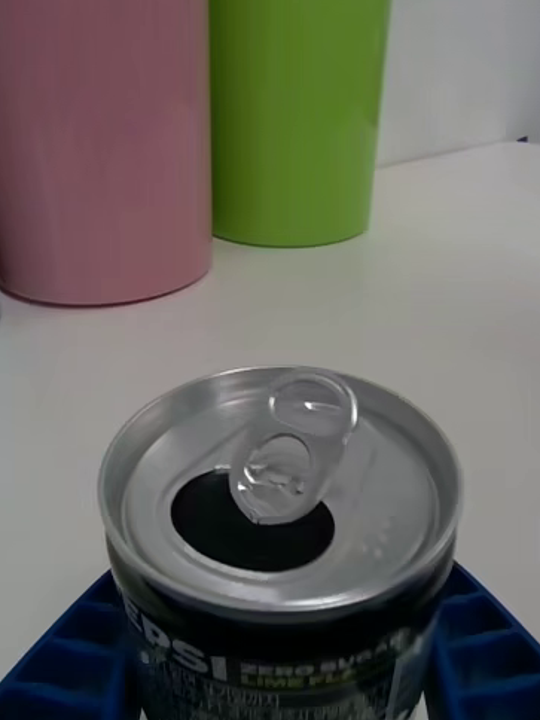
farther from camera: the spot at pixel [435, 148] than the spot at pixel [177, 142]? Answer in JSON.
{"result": true}

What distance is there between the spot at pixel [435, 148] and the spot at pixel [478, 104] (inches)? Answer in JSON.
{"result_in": 3.5}

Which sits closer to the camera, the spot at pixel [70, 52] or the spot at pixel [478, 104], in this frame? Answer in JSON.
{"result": "spot at pixel [70, 52]"}

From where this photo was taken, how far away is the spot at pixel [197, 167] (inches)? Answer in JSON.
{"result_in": 14.6}

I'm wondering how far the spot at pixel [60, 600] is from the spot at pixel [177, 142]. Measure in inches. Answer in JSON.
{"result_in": 10.3}

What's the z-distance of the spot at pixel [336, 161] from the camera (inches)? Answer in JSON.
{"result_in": 17.2}

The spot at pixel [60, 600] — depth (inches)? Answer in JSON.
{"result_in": 7.3}

